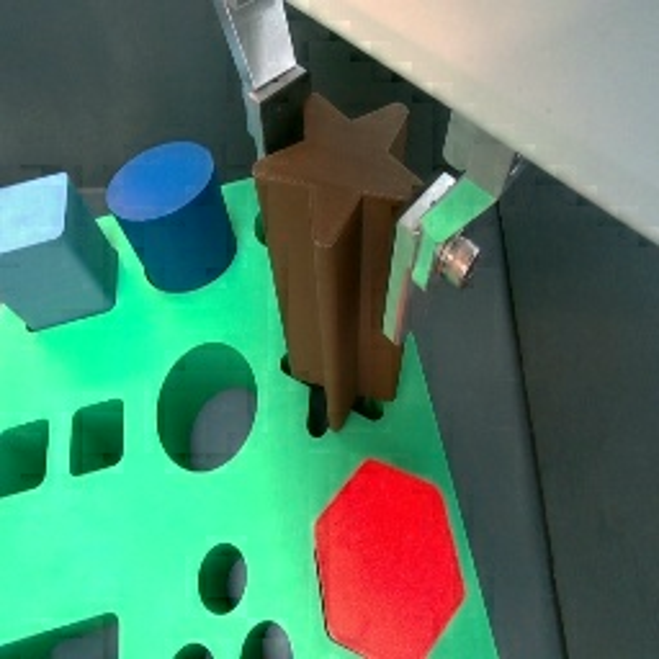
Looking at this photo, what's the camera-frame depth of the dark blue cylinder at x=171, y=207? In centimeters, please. Around 18.9 cm.
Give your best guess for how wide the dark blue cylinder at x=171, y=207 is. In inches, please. Around 1.9 in.
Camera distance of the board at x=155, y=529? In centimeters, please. Around 18.7 cm.
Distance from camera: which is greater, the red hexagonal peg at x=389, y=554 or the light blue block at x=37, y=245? The light blue block.
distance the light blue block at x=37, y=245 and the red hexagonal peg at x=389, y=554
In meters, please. Around 0.186 m.
